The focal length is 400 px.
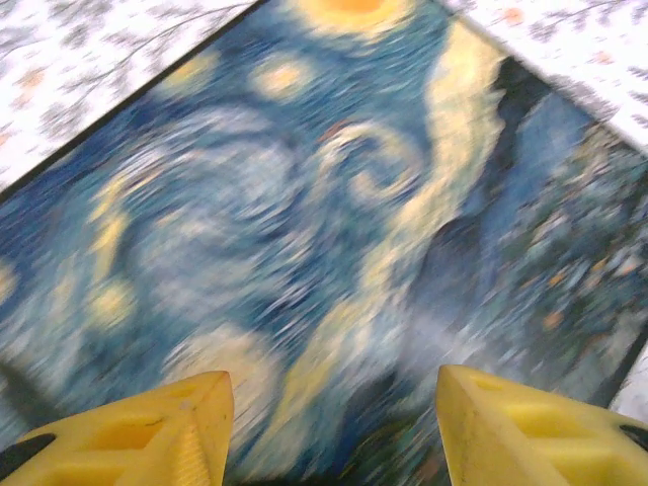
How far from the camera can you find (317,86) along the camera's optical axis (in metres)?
0.238

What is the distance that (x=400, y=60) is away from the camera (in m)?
0.249

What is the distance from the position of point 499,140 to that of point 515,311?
0.338 feet

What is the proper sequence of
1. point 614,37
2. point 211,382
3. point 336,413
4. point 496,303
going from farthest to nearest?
point 614,37 > point 496,303 > point 336,413 > point 211,382

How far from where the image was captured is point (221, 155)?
0.220 metres

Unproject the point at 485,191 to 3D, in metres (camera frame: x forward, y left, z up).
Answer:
(0.228, -0.091, 0.030)

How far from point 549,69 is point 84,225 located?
29.7 cm

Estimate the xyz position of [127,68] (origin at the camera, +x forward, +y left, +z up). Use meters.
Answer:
(0.231, 0.118, 0.104)

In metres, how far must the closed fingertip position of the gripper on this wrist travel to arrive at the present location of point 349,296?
0.111

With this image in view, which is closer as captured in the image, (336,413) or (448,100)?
(336,413)

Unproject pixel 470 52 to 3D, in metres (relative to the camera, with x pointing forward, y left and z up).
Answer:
(0.255, -0.093, 0.125)

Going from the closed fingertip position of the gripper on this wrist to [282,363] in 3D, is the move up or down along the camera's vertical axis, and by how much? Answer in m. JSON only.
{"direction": "down", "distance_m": 0.024}

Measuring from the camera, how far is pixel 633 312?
0.215 meters

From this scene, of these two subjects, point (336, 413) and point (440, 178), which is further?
point (440, 178)

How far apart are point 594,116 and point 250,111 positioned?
21.6 centimetres

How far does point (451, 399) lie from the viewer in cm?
8.3

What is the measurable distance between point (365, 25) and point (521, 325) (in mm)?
206

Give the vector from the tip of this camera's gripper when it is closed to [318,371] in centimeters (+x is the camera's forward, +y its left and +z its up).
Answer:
(9.9, 0.6, -2.8)

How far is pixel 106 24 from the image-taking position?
0.238 m

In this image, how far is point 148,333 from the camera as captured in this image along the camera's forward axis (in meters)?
0.191

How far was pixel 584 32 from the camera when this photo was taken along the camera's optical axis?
268 millimetres

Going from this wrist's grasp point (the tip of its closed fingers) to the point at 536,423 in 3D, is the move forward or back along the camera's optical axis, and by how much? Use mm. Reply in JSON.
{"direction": "back", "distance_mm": 22}

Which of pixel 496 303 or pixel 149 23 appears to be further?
pixel 149 23

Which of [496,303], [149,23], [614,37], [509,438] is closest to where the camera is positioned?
[509,438]

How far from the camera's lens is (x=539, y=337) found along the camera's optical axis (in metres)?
0.206

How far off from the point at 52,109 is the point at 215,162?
97mm

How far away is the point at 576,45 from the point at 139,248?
306 mm
